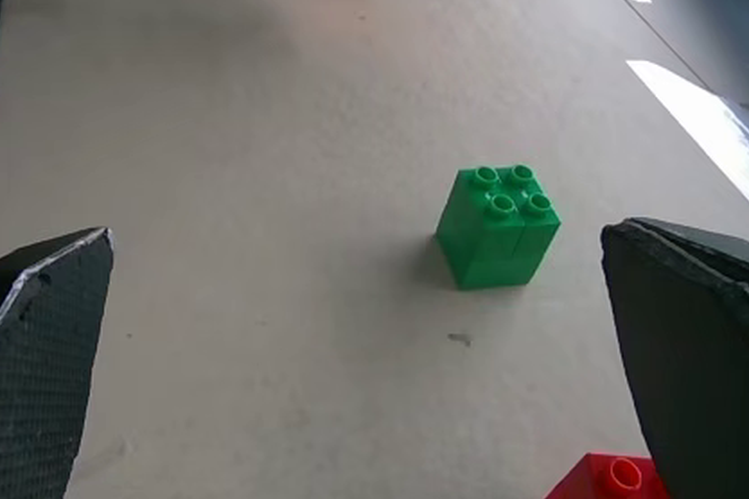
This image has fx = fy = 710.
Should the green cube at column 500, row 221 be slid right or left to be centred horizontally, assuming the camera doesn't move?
Left.
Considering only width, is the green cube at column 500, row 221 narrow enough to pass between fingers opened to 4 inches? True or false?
True.
